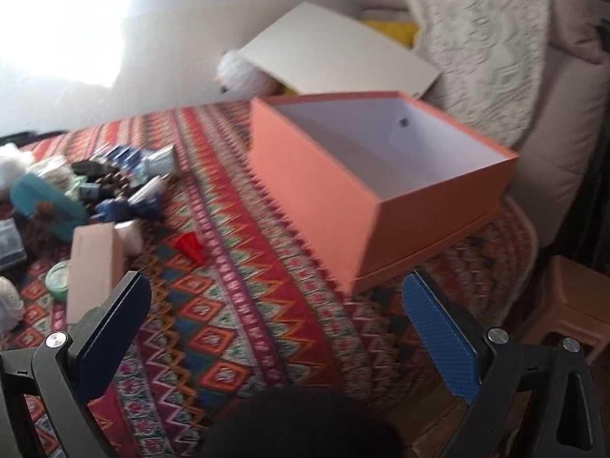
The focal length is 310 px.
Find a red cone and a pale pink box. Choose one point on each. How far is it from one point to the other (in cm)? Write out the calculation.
Red cone: at (189, 247), depth ≈ 36.1 cm
Pale pink box: at (93, 267), depth ≈ 26.8 cm
Gap in the image plane ≈ 8.4 cm
Depth gap = 36.1 - 26.8 = 9.3 cm
Distance = sqrt(gap in the image plane^2 + depth gap^2) = sqrt(8.4^2 + 9.3^2) = 12.5 cm
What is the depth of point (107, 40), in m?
0.736
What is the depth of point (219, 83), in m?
0.952
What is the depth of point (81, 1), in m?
0.637
